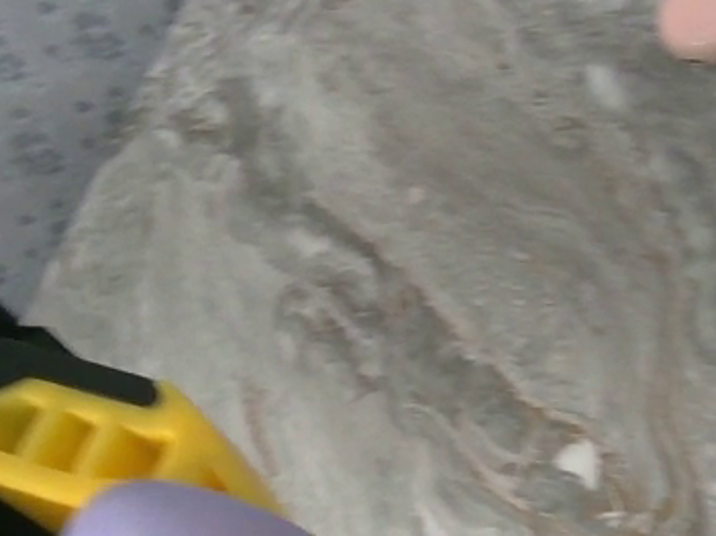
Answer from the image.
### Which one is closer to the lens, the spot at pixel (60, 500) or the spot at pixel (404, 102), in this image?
The spot at pixel (60, 500) is closer to the camera.

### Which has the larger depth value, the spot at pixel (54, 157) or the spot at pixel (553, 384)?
Probably the spot at pixel (54, 157).

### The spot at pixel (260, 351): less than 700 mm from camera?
Yes.

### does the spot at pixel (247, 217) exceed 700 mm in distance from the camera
No.

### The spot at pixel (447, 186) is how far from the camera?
The depth is 429 mm.

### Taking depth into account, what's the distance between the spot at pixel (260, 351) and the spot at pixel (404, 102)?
About 171 mm.

